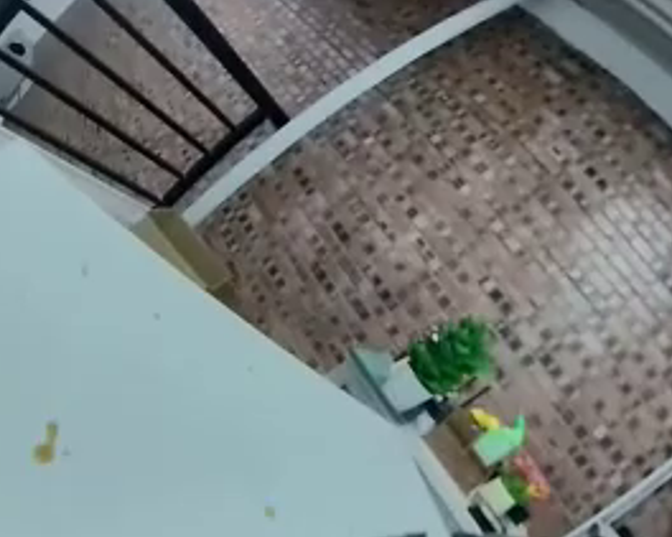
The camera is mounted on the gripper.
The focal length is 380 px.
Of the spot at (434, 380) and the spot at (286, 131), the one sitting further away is the spot at (286, 131).
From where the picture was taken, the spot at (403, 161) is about 5.5 feet away.
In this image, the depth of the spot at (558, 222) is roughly 4.4 feet.
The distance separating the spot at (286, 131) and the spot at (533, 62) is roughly 3.9 feet.
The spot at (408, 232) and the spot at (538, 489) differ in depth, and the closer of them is the spot at (538, 489).
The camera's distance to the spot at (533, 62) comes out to 5.3 feet.
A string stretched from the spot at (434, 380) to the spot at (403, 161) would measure 3.8 feet.
